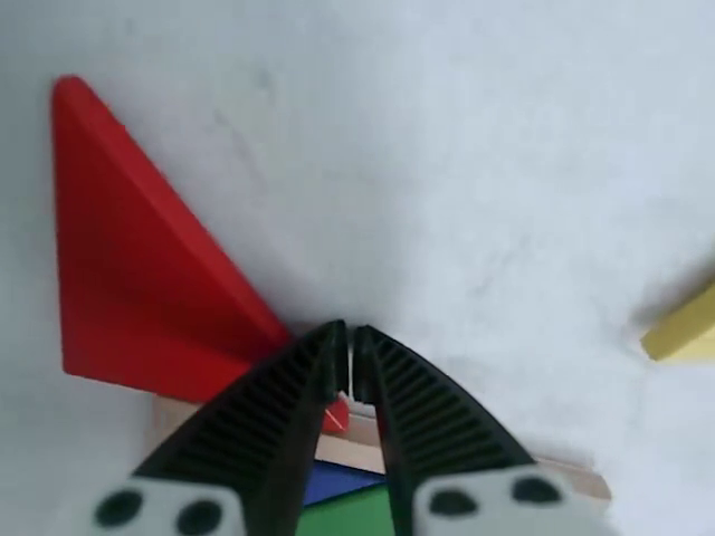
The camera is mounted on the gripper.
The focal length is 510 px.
Q: Depth-wise, how much farther is the spot at column 680, row 323 than the spot at column 213, row 460? Tell me briefly.
A: Around 0.034 m deeper.
Q: Depth-wise, how much farther is the spot at column 22, row 199 than the spot at column 145, row 482? Tell me briefly.
A: Around 0.039 m deeper.
Q: Depth-wise, how much farther is the spot at column 56, row 461 than the spot at column 391, row 128? Tell me briefly.
A: Around 0.053 m deeper.
